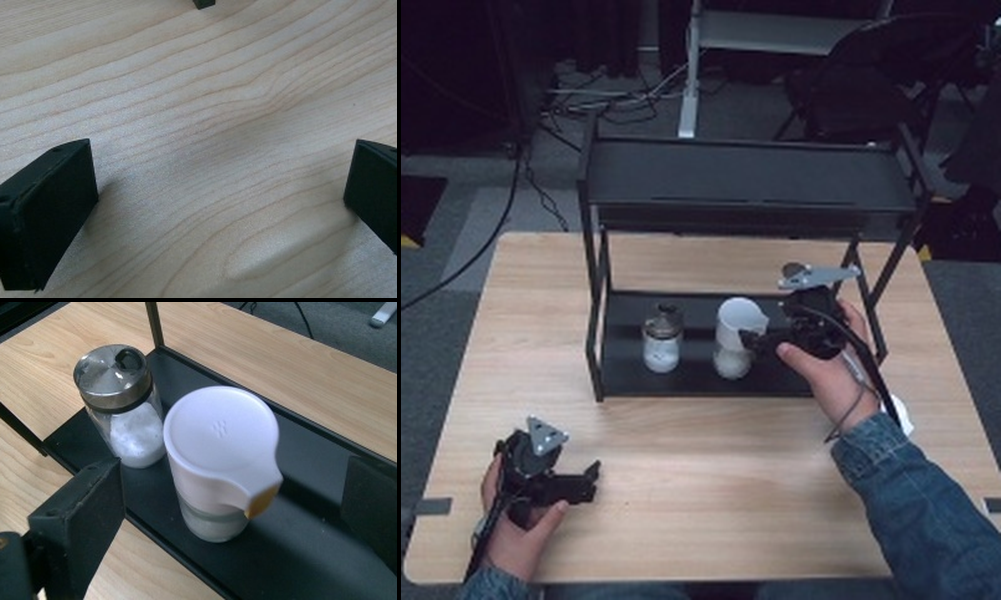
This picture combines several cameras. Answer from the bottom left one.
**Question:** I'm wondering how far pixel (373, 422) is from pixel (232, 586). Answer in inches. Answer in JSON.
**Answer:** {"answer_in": 9.7}

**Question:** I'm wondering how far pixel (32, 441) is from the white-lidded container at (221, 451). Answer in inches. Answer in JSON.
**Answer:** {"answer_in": 9.2}

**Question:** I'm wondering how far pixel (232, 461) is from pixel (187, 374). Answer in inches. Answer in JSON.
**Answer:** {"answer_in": 9.4}

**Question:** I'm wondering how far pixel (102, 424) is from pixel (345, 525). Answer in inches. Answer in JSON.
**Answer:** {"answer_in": 9.0}

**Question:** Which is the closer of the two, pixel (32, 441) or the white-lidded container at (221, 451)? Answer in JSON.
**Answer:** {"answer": "white-lidded container at (221, 451)"}

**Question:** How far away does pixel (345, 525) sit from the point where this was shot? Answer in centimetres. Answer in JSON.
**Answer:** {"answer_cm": 23.7}

